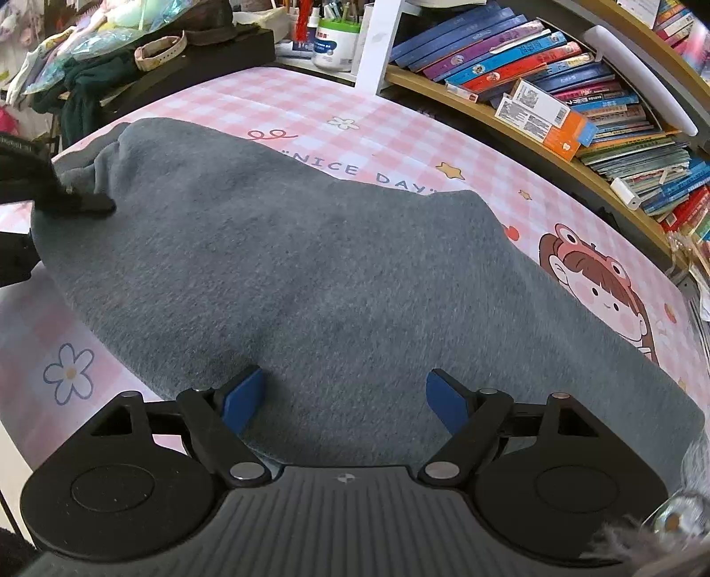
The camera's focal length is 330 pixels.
**Question:** Which is the far one, the point at (416, 45) or the point at (134, 113)?
**Answer:** My answer is the point at (416, 45).

**Question:** How far away from the viewer does the point at (545, 494) sit?
**Answer:** Close to 4.4cm.

**Question:** Could you estimate how far the point at (156, 83) is from the camera?
**Answer:** Somewhere near 33.0cm.

**Question:** Say how far the point at (522, 299) is from the point at (545, 494).
**Answer:** Roughly 16.6cm in a straight line.

**Question:** Where along the depth axis is the point at (522, 299), counting from the camera?
**Answer:** I'd estimate 18.8cm.

**Question:** Tell me the distance from the viewpoint to the point at (98, 308).
**Answer:** That's 12.8cm.

**Question:** Along the viewing direction, how far away is the point at (555, 99)?
**Answer:** 35.1cm, roughly.

**Question:** Estimate the distance that separates the point at (555, 99) and the point at (98, 308).
**Answer:** roughly 56.9cm

